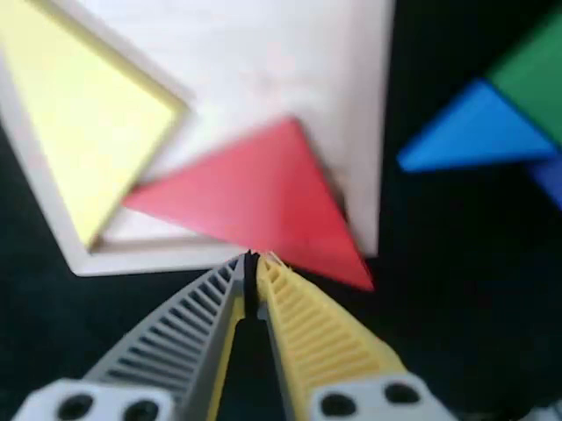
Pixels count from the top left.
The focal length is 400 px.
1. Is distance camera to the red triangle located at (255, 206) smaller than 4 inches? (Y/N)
N
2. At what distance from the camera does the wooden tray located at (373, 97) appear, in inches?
4.8 inches
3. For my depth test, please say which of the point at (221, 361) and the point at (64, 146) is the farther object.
The point at (64, 146)
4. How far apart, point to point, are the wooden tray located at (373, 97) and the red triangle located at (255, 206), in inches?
2.1 inches
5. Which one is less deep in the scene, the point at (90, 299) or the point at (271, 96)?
The point at (271, 96)
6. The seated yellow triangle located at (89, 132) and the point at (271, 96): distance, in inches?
2.4 inches
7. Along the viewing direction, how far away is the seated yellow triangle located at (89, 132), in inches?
5.2 inches
